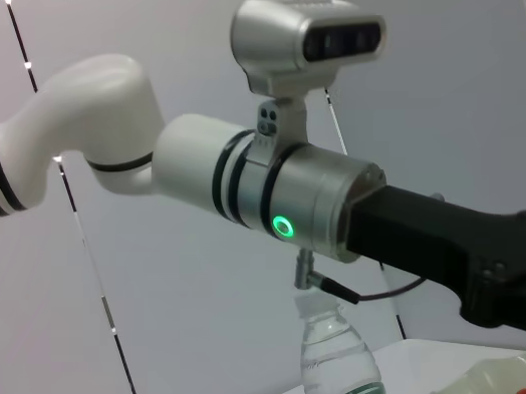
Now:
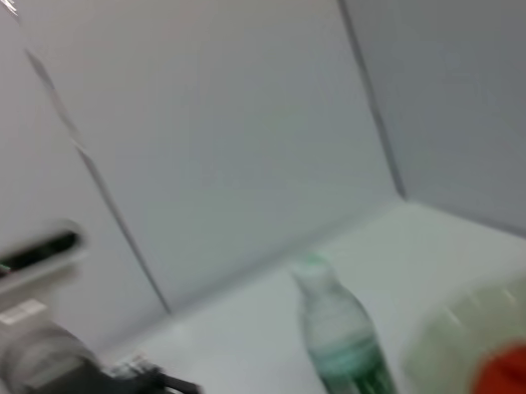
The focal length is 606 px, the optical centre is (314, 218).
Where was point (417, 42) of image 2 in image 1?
[417, 176]
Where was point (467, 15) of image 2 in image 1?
[460, 138]
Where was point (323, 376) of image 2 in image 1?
out of view
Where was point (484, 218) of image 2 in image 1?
[494, 346]
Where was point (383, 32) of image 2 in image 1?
[386, 174]
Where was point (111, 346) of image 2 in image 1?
out of view
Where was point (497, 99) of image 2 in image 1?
[494, 211]
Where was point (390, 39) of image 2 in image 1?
[393, 179]
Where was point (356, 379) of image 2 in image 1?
out of view
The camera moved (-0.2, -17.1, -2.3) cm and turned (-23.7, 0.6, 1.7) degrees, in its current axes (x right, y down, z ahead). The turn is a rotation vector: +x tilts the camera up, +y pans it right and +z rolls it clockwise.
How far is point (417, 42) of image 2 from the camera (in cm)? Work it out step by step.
Match in image 1: (417, 176)
Lens distortion: small
Corrected for the turn = (417, 176) rotated by (23.7, -0.6, -1.7) degrees = (418, -103)
Parallax in y = -103 − 42 = -145 px
Pixels from centre = -103 − 218 = -321 px
Depth = (focal length × move down − pixels from centre × move ahead) / parallax = (606 × (-17.1) − (-321) × (-2.3)) / (-145) = (-10362.6 − 738.3) / (-145) = -11100.9 / (-145) = 76.6 cm
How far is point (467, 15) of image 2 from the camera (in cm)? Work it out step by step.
Match in image 1: (460, 138)
Lens distortion: small
Corrected for the turn = (460, 138) rotated by (23.7, -0.6, -1.7) degrees = (469, -154)
Parallax in y = -154 − 15 = -169 px
Pixels from centre = -154 − 218 = -372 px
Depth = (focal length × move down − pixels from centre × move ahead) / parallax = (606 × (-17.1) − (-372) × (-2.3)) / (-169) = (-10362.6 − 855.6) / (-169) = -11218.2 / (-169) = 66.4 cm
